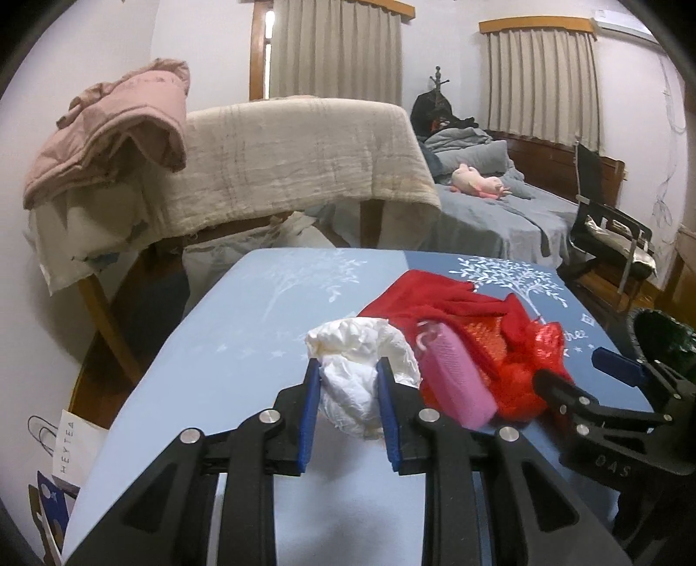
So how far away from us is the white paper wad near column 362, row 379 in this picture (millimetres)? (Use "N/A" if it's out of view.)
111
